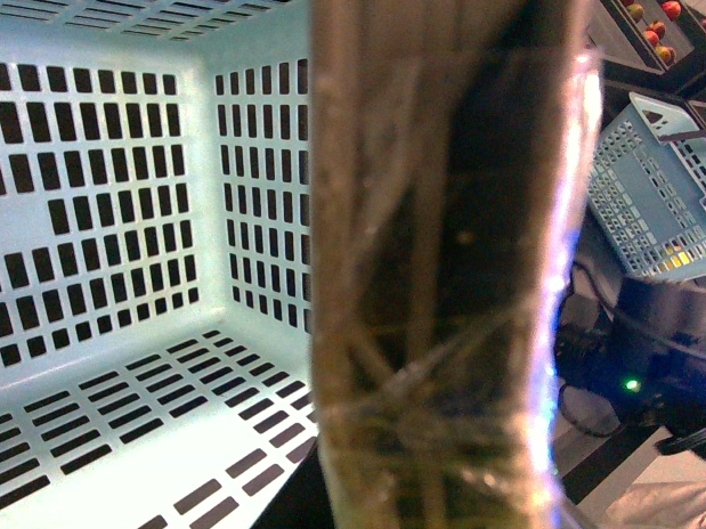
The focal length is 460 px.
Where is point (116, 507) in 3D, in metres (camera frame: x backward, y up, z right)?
(-0.216, -0.118, -0.114)

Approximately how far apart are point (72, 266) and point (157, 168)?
0.082 metres

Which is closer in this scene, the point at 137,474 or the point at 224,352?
the point at 137,474

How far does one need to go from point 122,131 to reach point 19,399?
0.567ft

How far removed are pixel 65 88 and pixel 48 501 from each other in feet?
0.699

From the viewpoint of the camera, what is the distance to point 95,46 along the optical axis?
249 millimetres

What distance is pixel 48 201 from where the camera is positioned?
0.870ft

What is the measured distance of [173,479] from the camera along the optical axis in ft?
0.764

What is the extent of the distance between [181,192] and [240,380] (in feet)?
0.444

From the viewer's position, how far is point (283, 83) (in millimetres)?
259

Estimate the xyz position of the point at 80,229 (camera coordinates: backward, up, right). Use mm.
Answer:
(-281, 22, -170)

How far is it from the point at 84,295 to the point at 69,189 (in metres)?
0.070

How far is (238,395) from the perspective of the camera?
0.950 ft

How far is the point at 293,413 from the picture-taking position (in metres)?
0.275

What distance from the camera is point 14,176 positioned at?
25.0 cm

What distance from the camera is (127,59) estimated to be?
263 mm

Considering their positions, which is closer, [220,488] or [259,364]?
[220,488]

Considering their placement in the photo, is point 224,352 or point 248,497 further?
point 224,352

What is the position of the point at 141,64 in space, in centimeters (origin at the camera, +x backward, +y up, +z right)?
(-27.0, 11.9, -12.5)

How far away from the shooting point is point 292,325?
0.320 meters

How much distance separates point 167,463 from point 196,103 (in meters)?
0.219
